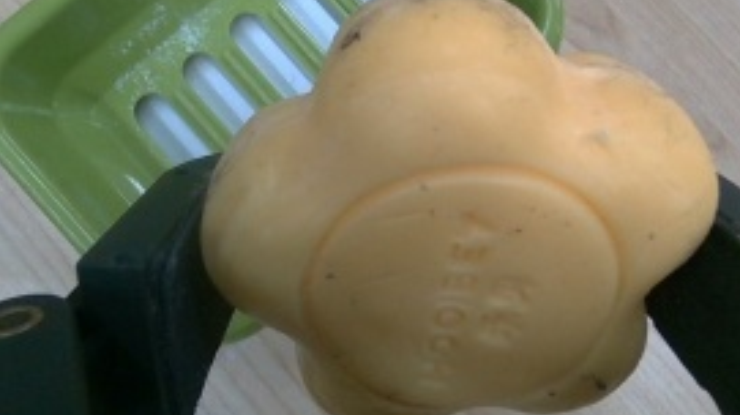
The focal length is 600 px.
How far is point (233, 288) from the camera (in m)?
0.07
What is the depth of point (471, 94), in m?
0.06
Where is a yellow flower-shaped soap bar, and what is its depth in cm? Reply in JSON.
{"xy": [460, 203], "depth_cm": 6.3}
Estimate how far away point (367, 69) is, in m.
0.06
